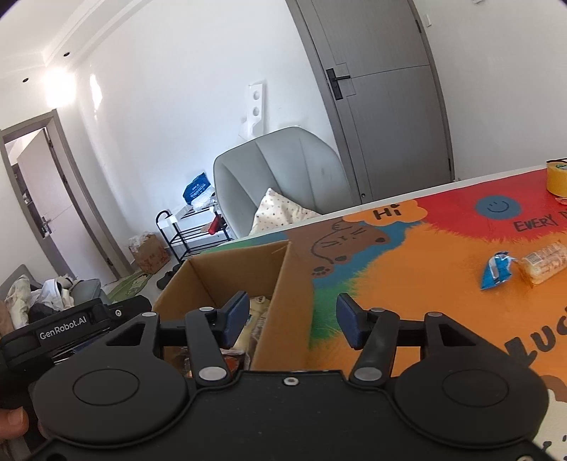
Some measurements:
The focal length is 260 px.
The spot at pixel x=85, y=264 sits 2.35 m from the camera.
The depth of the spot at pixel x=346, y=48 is 1.40 m.
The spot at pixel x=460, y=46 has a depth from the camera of 0.92 m.
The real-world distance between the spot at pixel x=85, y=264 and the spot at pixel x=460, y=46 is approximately 3.81 m.
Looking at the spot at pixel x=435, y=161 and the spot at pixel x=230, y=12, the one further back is the spot at pixel x=435, y=161.
